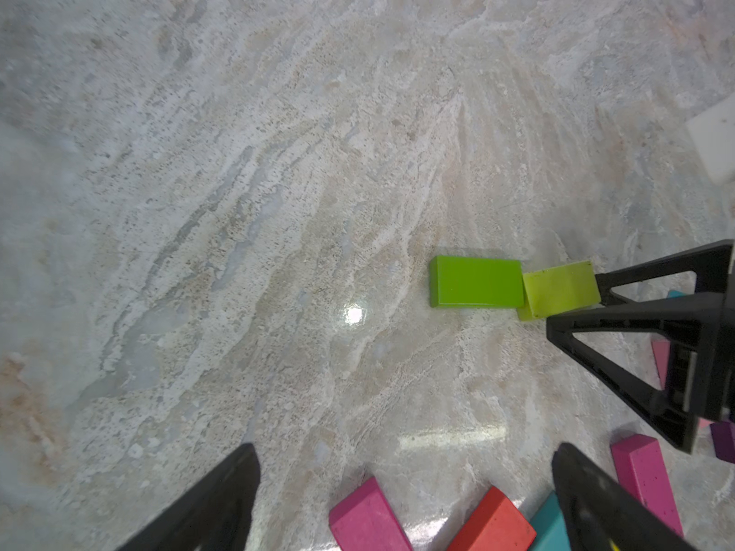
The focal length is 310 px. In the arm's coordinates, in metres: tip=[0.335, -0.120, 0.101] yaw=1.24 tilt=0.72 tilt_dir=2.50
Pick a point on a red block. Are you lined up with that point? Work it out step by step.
Red block: pixel (491, 524)
Spot straight below the gripper: (367, 406)
Gap right in the image: about 0.069 m
Gap up in the image: about -0.061 m
Image right, in the arm's axes = (cos(yaw), sin(yaw)) = (cos(1.24), sin(1.24)) = (0.325, 0.946)
Image up, in the arm's axes = (-sin(yaw), cos(yaw)) = (-0.946, 0.325)
Move = gap right * image right + gap up * image up = 0.069 * (0.325, 0.946) + (-0.061) * (-0.946, 0.325) = (0.080, 0.045) m
New position = tip + move = (0.335, -0.120) + (0.080, 0.045) = (0.415, -0.075) m
Length of the move = sqrt(0.080^2 + 0.045^2) = 0.092 m
Lined up (within 0.02 m)? 0.092 >= 0.02, so no
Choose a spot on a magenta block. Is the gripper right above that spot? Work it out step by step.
Magenta block: pixel (367, 520)
Spot straight below the gripper: (367, 406)
Gap right in the image: about -0.001 m
Gap up in the image: about -0.050 m
Image right, in the arm's axes = (cos(yaw), sin(yaw)) = (cos(1.24), sin(1.24)) = (0.325, 0.946)
Image up, in the arm's axes = (-sin(yaw), cos(yaw)) = (-0.946, 0.325)
Move = gap right * image right + gap up * image up = -0.001 * (0.325, 0.946) + (-0.050) * (-0.946, 0.325) = (0.047, -0.017) m
New position = tip + move = (0.335, -0.120) + (0.047, -0.017) = (0.382, -0.137) m
Length of the move = sqrt(0.047^2 + (-0.017)^2) = 0.050 m
Lined up (within 0.02 m)? 0.050 >= 0.02, so no
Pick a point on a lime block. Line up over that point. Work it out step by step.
Lime block: pixel (560, 292)
Spot straight below the gripper: (367, 406)
Gap right in the image: about 0.127 m
Gap up in the image: about 0.066 m
Image right, in the arm's axes = (cos(yaw), sin(yaw)) = (cos(1.24), sin(1.24)) = (0.325, 0.946)
Image up, in the arm's axes = (-sin(yaw), cos(yaw)) = (-0.946, 0.325)
Move = gap right * image right + gap up * image up = 0.127 * (0.325, 0.946) + 0.066 * (-0.946, 0.325) = (-0.021, 0.142) m
New position = tip + move = (0.335, -0.120) + (-0.021, 0.142) = (0.314, 0.022) m
Length of the move = sqrt((-0.021)^2 + 0.142^2) = 0.144 m
Lined up to begin with (within 0.02 m)? 0.144 >= 0.02, so no
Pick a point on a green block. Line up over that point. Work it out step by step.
Green block: pixel (475, 288)
Spot straight below the gripper: (367, 406)
Gap right in the image: about 0.063 m
Gap up in the image: about 0.065 m
Image right, in the arm's axes = (cos(yaw), sin(yaw)) = (cos(1.24), sin(1.24)) = (0.325, 0.946)
Image up, in the arm's axes = (-sin(yaw), cos(yaw)) = (-0.946, 0.325)
Move = gap right * image right + gap up * image up = 0.063 * (0.325, 0.946) + 0.065 * (-0.946, 0.325) = (-0.041, 0.081) m
New position = tip + move = (0.335, -0.120) + (-0.041, 0.081) = (0.294, -0.039) m
Length of the move = sqrt((-0.041)^2 + 0.081^2) = 0.091 m
Lined up to begin with (within 0.02 m)? 0.091 >= 0.02, so no
